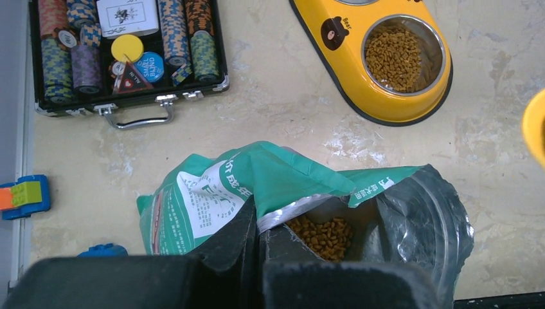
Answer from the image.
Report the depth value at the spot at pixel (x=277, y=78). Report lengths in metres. 0.478
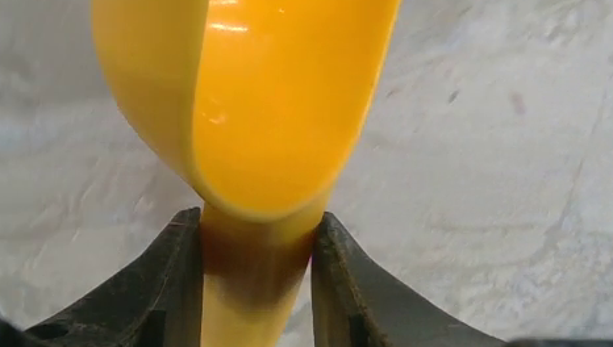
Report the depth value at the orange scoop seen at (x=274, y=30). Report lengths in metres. 0.131
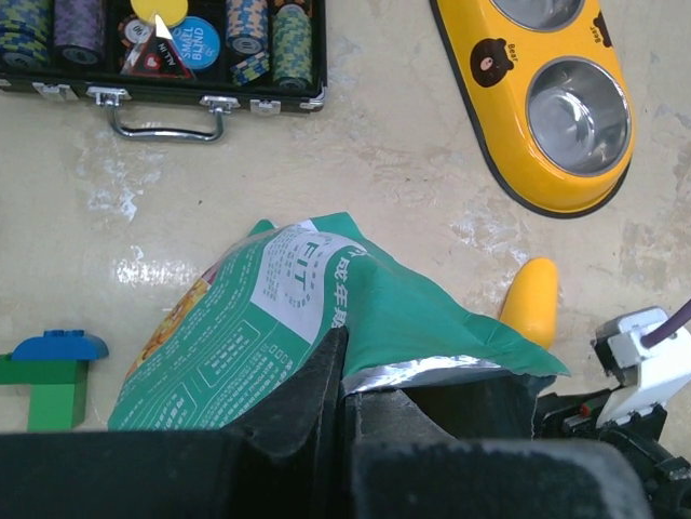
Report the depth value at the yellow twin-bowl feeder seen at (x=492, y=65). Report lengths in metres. 0.497
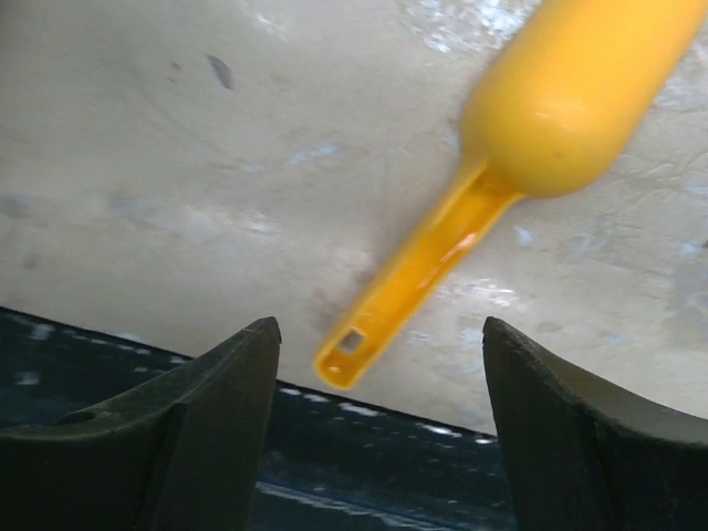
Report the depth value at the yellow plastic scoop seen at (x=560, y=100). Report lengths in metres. 0.162
